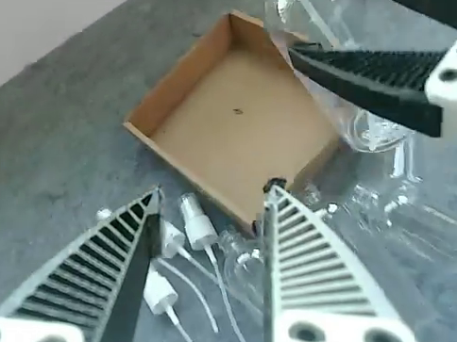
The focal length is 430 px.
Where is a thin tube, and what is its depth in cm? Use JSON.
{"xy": [213, 325], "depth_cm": 31.8}
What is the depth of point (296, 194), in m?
0.326
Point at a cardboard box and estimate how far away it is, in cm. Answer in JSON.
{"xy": [232, 119], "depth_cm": 40.0}
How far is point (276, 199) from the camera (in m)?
0.119
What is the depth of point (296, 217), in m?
0.110
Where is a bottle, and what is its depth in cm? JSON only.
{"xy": [243, 264], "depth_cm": 31.1}
